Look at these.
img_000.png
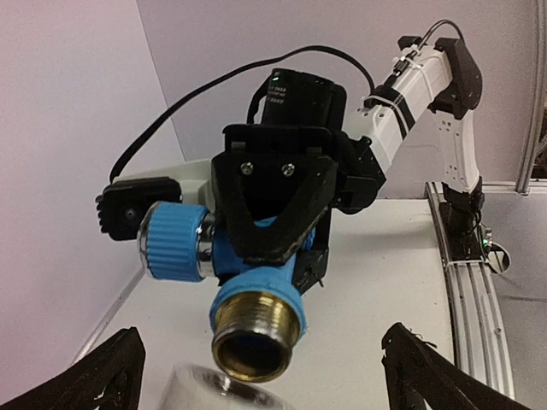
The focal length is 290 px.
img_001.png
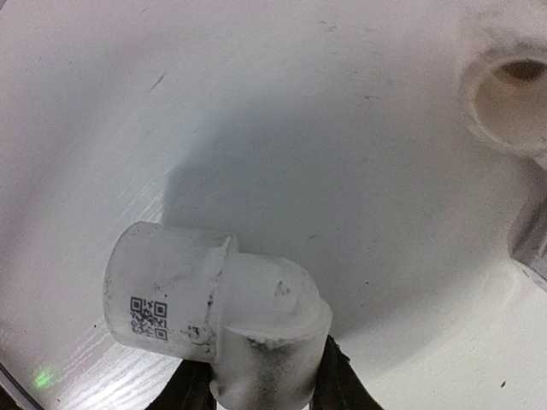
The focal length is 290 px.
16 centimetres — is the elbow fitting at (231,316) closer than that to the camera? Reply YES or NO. YES
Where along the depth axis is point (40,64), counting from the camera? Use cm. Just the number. 9.0
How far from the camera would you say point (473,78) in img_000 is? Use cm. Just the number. 33.1
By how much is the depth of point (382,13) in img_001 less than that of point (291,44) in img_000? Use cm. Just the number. 56.9
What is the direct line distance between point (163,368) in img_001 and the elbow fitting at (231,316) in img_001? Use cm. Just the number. 7.6
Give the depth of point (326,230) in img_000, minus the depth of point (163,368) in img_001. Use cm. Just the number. 6.2
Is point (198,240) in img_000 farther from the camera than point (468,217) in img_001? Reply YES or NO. YES
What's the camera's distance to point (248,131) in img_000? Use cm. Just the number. 17.0
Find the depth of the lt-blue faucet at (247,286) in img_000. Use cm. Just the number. 8.1
